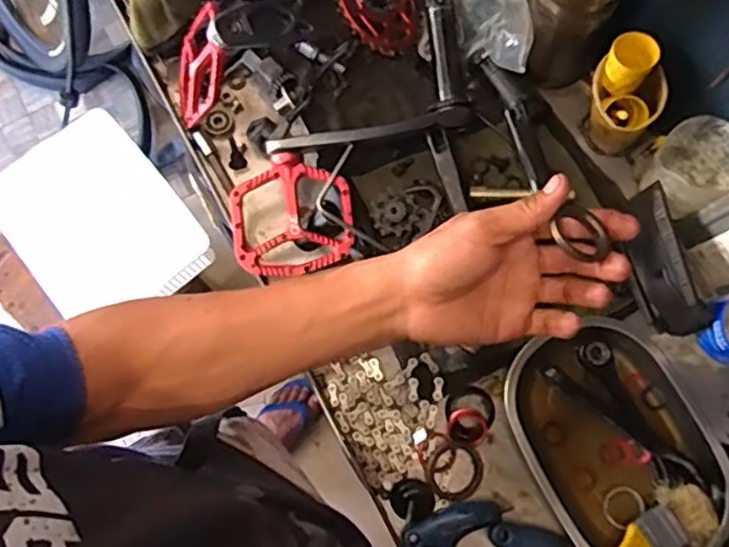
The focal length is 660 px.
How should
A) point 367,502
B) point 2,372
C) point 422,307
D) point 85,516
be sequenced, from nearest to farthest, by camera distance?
point 85,516 < point 2,372 < point 422,307 < point 367,502

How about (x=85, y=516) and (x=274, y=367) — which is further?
(x=274, y=367)

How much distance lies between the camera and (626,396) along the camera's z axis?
608 mm

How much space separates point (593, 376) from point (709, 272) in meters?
0.140

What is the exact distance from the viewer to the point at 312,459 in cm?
141.7

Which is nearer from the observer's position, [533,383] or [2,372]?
[2,372]

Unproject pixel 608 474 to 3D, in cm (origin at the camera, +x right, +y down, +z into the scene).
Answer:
(21.8, 17.9, 59.7)

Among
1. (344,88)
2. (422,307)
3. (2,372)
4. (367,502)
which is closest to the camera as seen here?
(2,372)

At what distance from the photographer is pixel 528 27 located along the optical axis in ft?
1.951

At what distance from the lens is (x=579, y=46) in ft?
2.047

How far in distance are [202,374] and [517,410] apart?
311mm

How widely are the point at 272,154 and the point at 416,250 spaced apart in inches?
9.39

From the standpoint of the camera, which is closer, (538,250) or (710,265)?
(538,250)

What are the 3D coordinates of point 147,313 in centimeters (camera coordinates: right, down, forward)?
(-14.4, 2.7, 43.9)

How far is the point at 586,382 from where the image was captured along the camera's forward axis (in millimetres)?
610

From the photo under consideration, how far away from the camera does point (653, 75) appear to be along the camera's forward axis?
0.584 metres

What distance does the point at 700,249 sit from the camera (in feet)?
1.931

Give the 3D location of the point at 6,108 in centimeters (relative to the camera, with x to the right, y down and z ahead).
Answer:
(-92.1, -42.6, 166.7)

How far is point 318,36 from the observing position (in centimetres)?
65.5

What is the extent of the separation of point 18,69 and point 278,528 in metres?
1.644

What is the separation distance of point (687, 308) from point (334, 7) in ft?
1.416

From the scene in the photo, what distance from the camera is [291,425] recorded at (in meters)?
1.419

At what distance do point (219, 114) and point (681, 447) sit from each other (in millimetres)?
549
